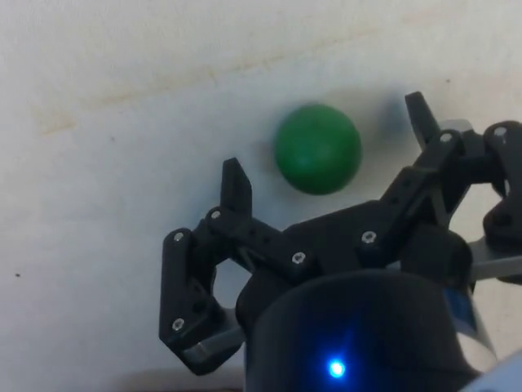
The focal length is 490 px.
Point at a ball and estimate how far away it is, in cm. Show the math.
Pixel: (317, 149)
Endpoints: (285, 117), (349, 181)
Size in the image = sqrt((349 - 285)**2 + (181 - 117)**2) = 91 px
Real size ~ 4.4 cm
Distance = focal length * real size / size in the image = 490 * 4.4 / 91 = 23.7 cm
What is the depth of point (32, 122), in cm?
25.3
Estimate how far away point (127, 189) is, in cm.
27.4
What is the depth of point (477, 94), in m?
0.237
